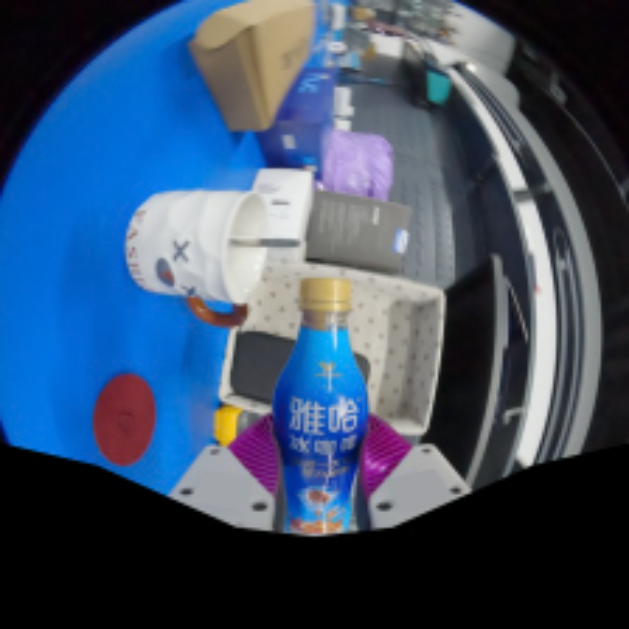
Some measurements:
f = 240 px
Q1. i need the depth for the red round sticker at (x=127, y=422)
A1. It's about 5.7 in away.

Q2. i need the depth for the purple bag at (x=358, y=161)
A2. It's about 17.8 in away.

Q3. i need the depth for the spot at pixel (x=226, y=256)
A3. It's about 5.0 in away.

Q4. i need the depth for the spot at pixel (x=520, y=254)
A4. It's about 19.1 in away.

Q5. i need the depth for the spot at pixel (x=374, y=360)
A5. It's about 17.4 in away.

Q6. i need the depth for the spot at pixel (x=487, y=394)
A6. It's about 12.5 in away.

